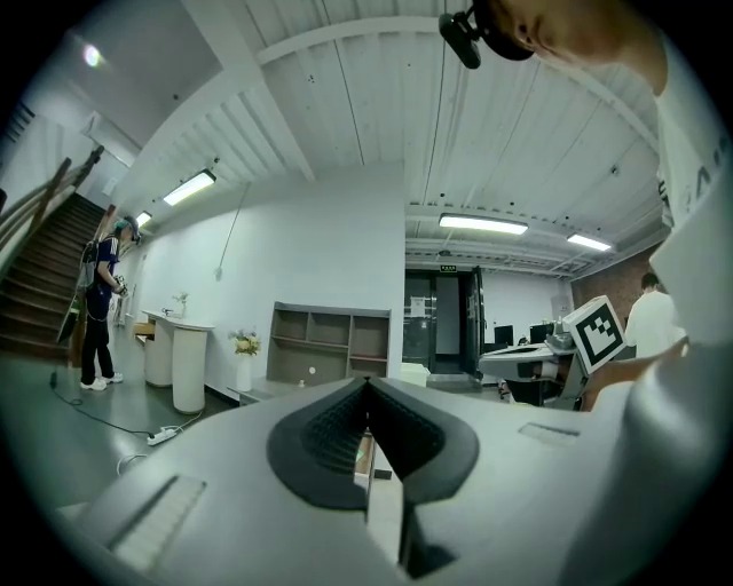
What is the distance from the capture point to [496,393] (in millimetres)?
2357

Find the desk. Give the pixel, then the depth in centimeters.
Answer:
(258, 394), 85.8 centimeters

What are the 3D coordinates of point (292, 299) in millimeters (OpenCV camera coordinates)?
(-567, 62, 1359)

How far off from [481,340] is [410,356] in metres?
1.428

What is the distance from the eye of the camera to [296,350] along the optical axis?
1.242 meters

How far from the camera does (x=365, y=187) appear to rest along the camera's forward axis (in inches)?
59.48

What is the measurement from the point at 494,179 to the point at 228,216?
10.557 feet

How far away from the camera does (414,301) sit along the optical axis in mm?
3649

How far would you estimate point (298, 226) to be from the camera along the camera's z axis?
1.526 m

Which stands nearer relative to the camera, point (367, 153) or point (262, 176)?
point (367, 153)

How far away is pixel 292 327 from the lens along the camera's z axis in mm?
1285

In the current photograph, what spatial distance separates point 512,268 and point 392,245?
3192 mm

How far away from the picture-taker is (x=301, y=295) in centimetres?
135.2

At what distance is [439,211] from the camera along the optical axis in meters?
2.063

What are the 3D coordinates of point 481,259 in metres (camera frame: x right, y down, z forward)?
(2.402, -0.654, 3.032)

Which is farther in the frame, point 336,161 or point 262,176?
point 262,176

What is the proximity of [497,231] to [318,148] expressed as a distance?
270.3cm

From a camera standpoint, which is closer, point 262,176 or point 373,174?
point 373,174
